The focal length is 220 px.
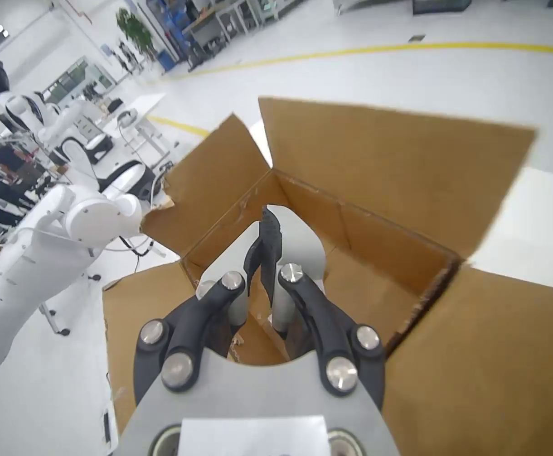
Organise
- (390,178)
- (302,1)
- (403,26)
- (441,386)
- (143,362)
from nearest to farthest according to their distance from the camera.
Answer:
(143,362) < (441,386) < (390,178) < (403,26) < (302,1)

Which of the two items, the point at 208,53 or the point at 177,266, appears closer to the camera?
the point at 177,266

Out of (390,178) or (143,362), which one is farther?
(390,178)

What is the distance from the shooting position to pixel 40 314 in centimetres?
181.0

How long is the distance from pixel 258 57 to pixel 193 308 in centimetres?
409.7

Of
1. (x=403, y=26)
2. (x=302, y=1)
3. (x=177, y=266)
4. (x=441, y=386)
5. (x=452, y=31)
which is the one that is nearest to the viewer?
(x=441, y=386)

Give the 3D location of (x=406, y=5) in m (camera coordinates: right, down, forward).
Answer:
(1.466, -2.481, 2.183)

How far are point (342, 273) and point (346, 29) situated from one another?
330.4 centimetres

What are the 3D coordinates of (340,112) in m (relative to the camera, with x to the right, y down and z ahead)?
(0.063, -0.116, 0.215)

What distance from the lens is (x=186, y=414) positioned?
0.049 meters

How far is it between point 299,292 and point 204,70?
5378 mm

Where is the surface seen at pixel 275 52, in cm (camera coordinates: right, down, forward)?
(-2.4, -256.6, 300.4)

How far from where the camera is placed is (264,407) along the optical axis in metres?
0.052

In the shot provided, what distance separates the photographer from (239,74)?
3.141m

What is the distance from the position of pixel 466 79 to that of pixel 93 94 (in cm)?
746.7

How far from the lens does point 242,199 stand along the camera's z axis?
382mm

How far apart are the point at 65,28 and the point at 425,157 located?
8241 mm

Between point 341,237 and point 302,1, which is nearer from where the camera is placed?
point 341,237

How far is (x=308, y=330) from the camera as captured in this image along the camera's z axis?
0.250ft

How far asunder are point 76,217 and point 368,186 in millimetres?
382

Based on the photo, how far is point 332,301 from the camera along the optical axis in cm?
38.2

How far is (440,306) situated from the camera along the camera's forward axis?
0.613 feet

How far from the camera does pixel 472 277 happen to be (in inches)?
7.26
